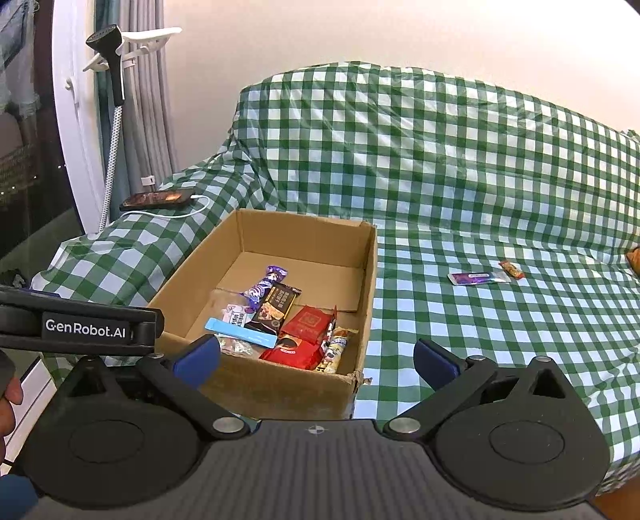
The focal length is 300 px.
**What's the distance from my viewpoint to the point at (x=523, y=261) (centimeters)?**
64.2

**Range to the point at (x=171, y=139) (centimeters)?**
100.8

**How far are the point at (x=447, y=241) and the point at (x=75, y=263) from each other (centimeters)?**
80.0

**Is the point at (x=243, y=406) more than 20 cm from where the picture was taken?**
yes

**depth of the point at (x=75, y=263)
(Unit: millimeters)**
346

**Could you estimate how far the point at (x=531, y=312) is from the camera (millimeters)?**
506

